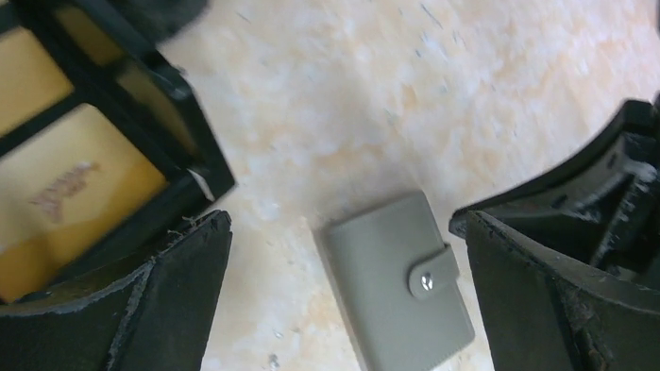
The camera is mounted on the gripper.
The width across the grey card holder works out to 3in.
Weighing the gold card near column 38, row 207 against the grey card holder for camera distance, the nearer is the gold card.
